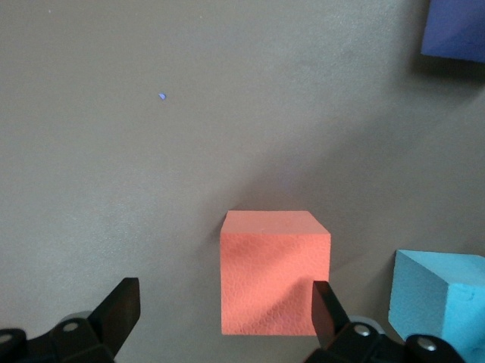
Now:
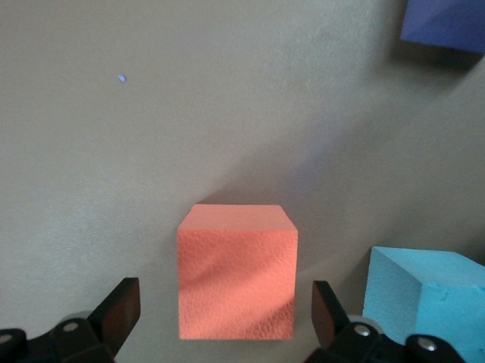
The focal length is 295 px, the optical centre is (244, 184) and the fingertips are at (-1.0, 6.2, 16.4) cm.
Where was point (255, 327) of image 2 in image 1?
[291, 324]
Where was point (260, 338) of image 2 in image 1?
[296, 334]
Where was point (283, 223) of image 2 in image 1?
[315, 227]
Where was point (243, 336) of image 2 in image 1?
[280, 332]
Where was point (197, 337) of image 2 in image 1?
[237, 333]
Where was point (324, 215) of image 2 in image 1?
[350, 220]
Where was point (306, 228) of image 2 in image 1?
[333, 232]
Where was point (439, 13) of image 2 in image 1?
[458, 31]
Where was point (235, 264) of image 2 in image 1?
[273, 265]
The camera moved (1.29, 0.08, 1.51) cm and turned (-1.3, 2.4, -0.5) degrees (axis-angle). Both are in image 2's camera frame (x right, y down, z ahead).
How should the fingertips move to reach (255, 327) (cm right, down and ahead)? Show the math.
In image 1: (291, 324)
Lens distortion: small
With the camera's turn undone = (291, 324) rotated by (1.3, -2.4, 0.5) degrees = (277, 315)
Disparity in x = 277 - 255 = 22 px
Pixels from centre = 277 - 244 = 33 px
Depth = (focal length * move right - pixels from centre * move ahead) / disparity = (295 * 1.29 - 33 * 1.51) / 22 = (380.55 - 49.83) / 22 = 330.72 / 22 = 15.0 cm
Right of the camera = (x - centre x) * depth / focal length = (255 - 244) * 15.0 / 295 = 0.6 cm
Down from the camera = (y - centre y) * depth / focal length = (327 - 184) * 15.0 / 295 = 7.3 cm
From the fingertips = (right, down, depth) - fingertips = (0.6, 7.3, 15.0) - (-1.0, 6.2, 16.4) = (1.6, 1.1, -1.4) cm
Would the fingertips close on that exact spot? maybe
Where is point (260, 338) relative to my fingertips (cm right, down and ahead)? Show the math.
In image 1: (296, 334)
Lens distortion: small
With the camera's turn undone = (296, 334) rotated by (1.3, -2.4, 0.5) degrees = (282, 325)
Disparity in x = 282 - 260 = 22 px
Pixels from centre = 282 - 244 = 38 px
Depth = (focal length * move right - pixels from centre * move ahead) / disparity = (295 * 1.29 - 38 * 1.51) / 22 = (380.55 - 57.38) / 22 = 323.17 / 22 = 14.7 cm
Right of the camera = (x - centre x) * depth / focal length = (260 - 244) * 14.7 / 295 = 0.8 cm
Down from the camera = (y - centre y) * depth / focal length = (338 - 184) * 14.7 / 295 = 7.7 cm
From the fingertips = (right, down, depth) - fingertips = (0.8, 7.7, 14.7) - (-1.0, 6.2, 16.4) = (1.8, 1.5, -1.7) cm
Would the fingertips close on that exact spot? maybe
